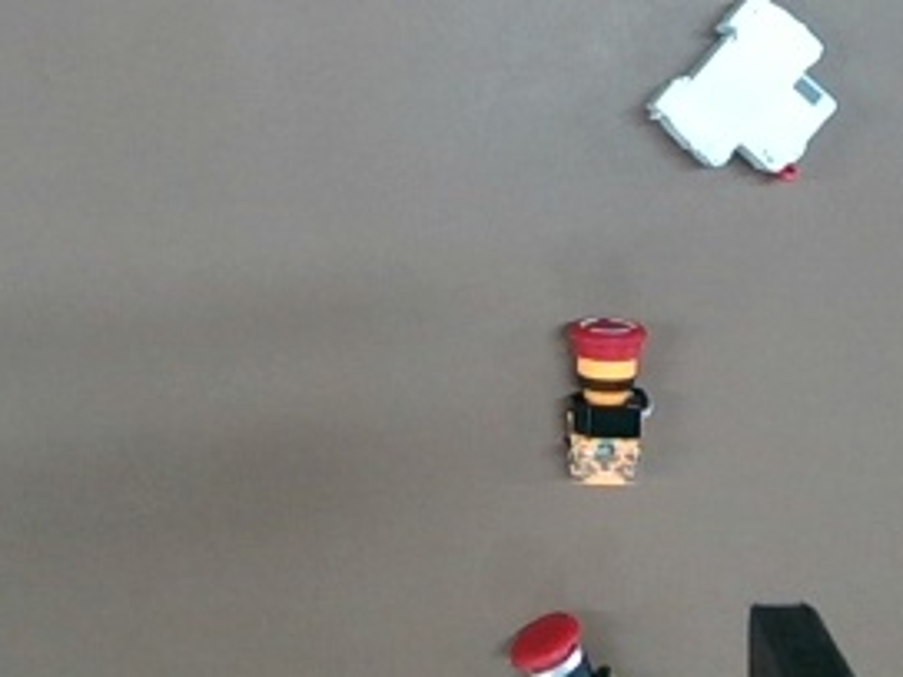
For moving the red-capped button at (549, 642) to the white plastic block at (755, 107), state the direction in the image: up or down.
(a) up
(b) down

a

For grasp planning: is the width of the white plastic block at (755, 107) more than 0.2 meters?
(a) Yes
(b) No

b

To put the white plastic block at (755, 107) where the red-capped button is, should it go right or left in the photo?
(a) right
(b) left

b

